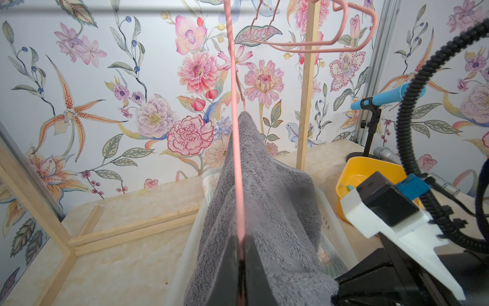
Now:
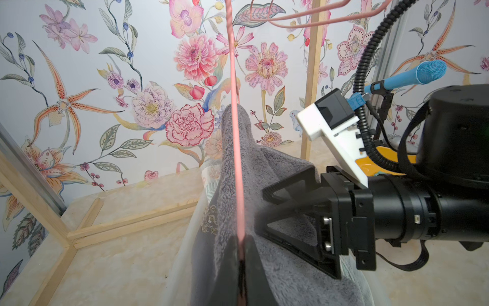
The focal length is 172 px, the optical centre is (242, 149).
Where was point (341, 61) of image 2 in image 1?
[333, 77]
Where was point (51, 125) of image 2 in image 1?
[56, 134]
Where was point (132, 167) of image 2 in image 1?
[132, 175]
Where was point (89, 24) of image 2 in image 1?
[100, 41]
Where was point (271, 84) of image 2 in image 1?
[268, 98]
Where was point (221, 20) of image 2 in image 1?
[223, 39]
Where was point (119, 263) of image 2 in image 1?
[119, 270]
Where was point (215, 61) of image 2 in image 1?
[216, 76]
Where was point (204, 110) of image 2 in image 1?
[204, 121]
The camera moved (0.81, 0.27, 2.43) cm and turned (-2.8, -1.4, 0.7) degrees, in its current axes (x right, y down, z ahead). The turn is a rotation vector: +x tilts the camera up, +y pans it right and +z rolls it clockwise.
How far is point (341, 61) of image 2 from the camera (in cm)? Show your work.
In image 1: (333, 77)
Lens distortion: small, but non-square pixels can throw off triangulation
Estimated depth ≈ 62.5 cm
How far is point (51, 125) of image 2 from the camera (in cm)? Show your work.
In image 1: (56, 134)
Lens distortion: small
Corrected for the turn = (56, 134) rotated by (2.8, 1.4, -0.7) degrees = (64, 128)
Shift in x = 64 - 51 = 13 px
Pixels from centre = 64 - 242 = -178 px
Depth = (focal length × move right - pixels from centre × move ahead) / shift = (172 × 0.81 - (-178) × 2.43) / 13 = (139.32 - (-432.54)) / 13 = 571.86 / 13 = 44.0 cm
